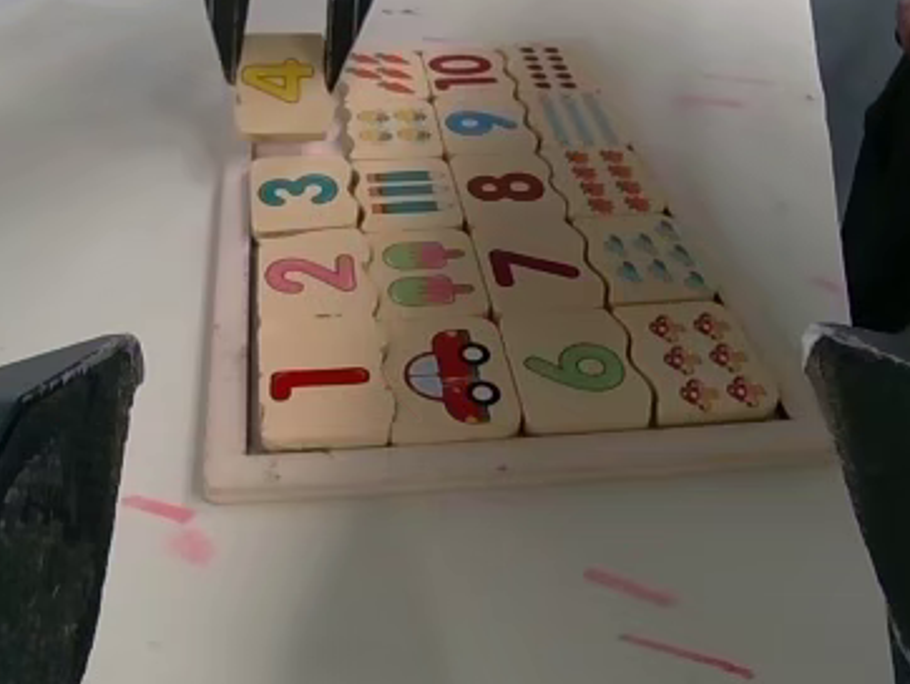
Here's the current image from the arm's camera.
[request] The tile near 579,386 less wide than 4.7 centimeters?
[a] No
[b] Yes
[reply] b
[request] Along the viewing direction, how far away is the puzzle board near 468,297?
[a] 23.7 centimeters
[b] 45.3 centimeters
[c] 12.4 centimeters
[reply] a
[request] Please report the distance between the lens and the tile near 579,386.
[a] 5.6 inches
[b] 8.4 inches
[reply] b
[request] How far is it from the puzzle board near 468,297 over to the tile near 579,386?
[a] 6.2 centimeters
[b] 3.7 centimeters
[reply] b
